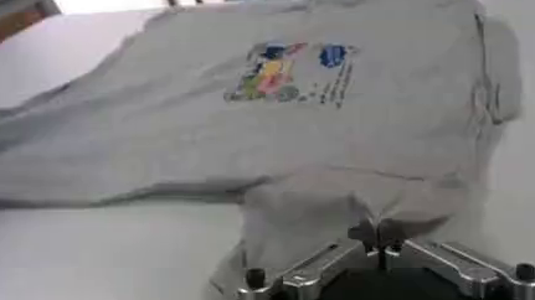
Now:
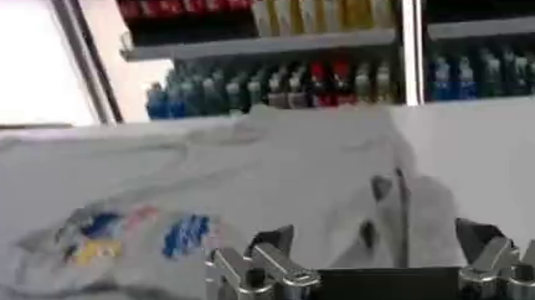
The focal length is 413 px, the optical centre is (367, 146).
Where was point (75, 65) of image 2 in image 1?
out of view
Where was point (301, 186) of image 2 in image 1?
[388, 35]
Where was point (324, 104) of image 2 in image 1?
out of view
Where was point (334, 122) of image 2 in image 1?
out of view
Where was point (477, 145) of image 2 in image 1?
[521, 9]
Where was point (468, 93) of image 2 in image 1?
out of view
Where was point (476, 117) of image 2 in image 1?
out of view
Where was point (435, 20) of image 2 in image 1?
out of view
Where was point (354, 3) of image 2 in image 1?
out of view
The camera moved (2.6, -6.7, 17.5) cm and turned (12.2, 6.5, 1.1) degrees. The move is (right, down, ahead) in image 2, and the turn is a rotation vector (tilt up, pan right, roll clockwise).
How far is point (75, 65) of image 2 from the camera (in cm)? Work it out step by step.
In image 1: out of view, so can't triangulate
Estimated depth ≈ 203.5 cm
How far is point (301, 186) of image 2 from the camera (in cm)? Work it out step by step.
In image 1: (388, 35)
Lens distortion: small
With the camera's turn undone = (388, 35) rotated by (-12.2, -6.5, -1.1) degrees = (340, 126)
Parallax in y = 126 - 186 = -60 px
Pixels from centre = 126 - 146 = -20 px
Depth = (focal length * move down - pixels from centre * move ahead) / parallax = (413 * (-6.7) - (-20) * 17.5) / (-60) = (-2767.1 - (-350)) / (-60) = -2417.1 / (-60) = 40.3 cm
